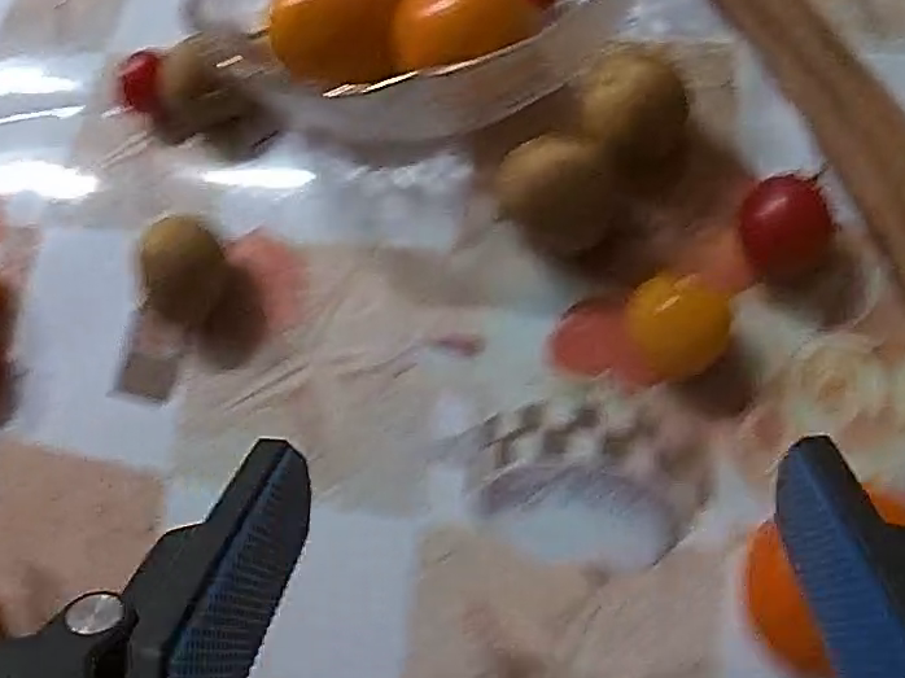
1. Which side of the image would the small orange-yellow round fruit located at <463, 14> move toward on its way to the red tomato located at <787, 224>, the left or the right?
Right
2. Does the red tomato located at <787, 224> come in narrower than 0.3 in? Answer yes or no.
No
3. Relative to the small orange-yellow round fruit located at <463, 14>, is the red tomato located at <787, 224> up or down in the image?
Down
